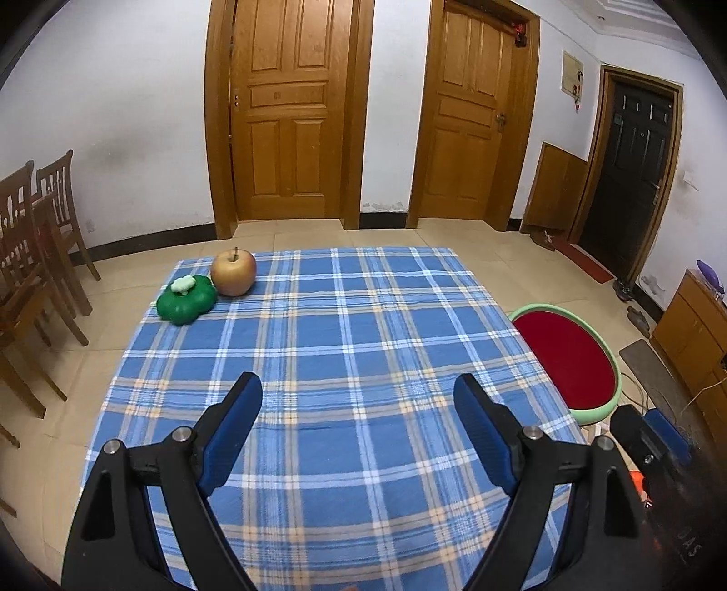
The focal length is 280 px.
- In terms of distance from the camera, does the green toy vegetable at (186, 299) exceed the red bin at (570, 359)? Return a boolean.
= false
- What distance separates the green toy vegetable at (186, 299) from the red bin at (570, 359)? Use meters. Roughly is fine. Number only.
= 0.67
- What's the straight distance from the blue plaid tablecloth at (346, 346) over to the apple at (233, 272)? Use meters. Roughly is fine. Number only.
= 0.18
